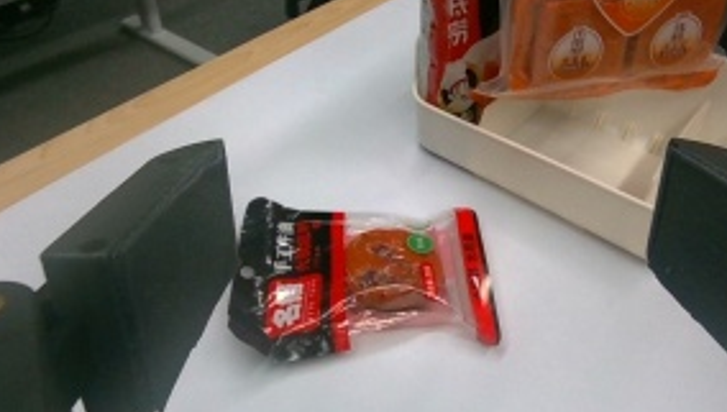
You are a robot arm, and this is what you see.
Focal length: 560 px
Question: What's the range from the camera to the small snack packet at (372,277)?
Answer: 327 mm.

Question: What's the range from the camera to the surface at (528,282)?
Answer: 349 mm.

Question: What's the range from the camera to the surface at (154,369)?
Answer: 76 mm.

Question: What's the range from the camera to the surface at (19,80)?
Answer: 1738 mm.

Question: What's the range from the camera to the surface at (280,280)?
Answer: 340 mm.

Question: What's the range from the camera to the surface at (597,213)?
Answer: 353 mm.

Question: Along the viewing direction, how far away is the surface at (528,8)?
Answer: 330 mm.

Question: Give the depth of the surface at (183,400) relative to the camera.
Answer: 296 mm.

